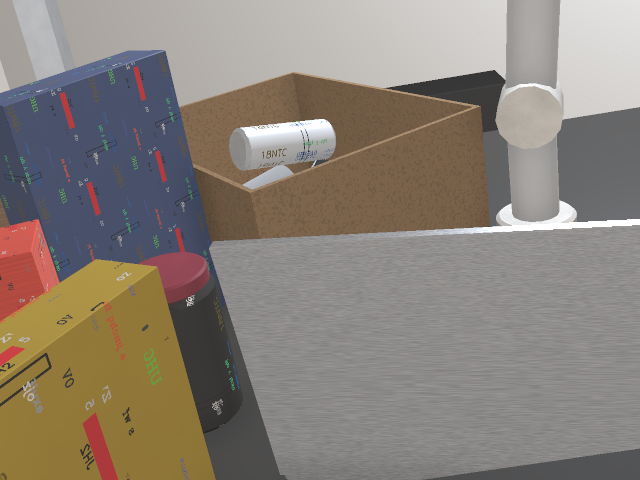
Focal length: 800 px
nearer the camera, the box @ [103, 164] or the can @ [282, 144] ... the box
the laptop @ [439, 346] distance from the can @ [282, 144] ... 52 cm
range to the laptop @ [439, 346] ... 52 cm
pixel [55, 451] camera depth ... 48 cm
depth difference (pixel [49, 69] farther than pixel [249, 386]) ... 255 cm
depth at pixel [268, 106] ... 119 cm
